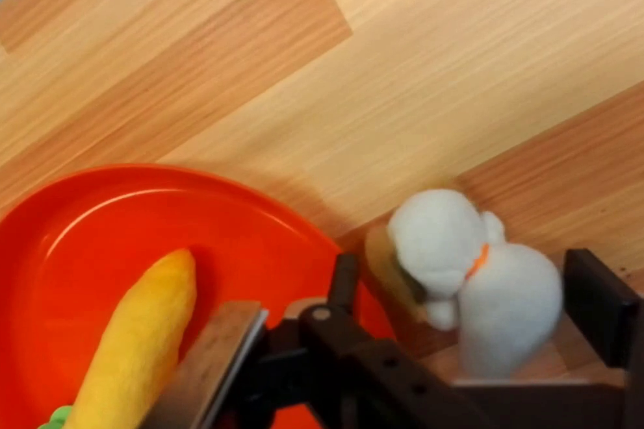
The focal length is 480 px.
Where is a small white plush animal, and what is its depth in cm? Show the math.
Pixel: (490, 280)
Edges: (401, 206), (537, 348)
Size in the image = sqrt((537 - 401)^2 + (348 - 206)^2) = 197 px
True size ≈ 6.1 cm
Depth = focal length * true size / size in the image = 480 * 6.1 / 197 = 14.9 cm
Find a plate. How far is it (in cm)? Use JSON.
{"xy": [80, 237], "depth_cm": 19.4}
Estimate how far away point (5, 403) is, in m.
0.209
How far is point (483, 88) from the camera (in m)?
0.159
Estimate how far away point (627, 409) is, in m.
0.076
